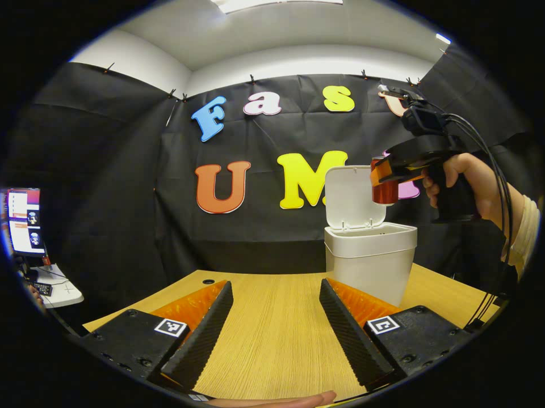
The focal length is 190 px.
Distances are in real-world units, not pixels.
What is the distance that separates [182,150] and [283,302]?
2.957 feet

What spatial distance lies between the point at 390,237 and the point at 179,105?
1246 millimetres

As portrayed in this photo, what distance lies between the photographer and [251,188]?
80.5 centimetres

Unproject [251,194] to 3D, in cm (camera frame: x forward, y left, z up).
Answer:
(80.2, 9.5, 5.0)

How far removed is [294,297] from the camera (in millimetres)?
491

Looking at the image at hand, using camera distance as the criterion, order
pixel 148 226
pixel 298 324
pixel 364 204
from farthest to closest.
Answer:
pixel 148 226
pixel 364 204
pixel 298 324

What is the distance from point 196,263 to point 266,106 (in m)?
0.983

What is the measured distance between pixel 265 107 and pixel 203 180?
0.540 meters

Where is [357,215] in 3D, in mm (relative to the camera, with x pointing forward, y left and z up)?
(441, -224, -32)

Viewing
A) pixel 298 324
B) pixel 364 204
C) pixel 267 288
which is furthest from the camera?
pixel 267 288

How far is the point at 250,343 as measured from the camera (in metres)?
0.267

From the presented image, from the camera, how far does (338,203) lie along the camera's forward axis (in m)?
0.451

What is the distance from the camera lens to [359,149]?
0.760m

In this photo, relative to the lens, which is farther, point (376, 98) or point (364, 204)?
point (376, 98)

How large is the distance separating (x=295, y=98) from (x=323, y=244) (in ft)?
2.850

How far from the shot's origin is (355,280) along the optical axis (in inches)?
11.08

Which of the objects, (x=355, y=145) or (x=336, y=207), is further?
(x=355, y=145)

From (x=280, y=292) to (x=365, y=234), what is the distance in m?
0.343

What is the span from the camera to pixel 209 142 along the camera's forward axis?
839mm

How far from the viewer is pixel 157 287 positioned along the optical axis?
0.717m

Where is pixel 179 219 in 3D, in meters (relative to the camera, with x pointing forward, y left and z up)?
(0.797, 0.454, -0.080)

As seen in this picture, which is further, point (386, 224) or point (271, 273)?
point (271, 273)

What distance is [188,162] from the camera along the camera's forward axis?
2.724 ft
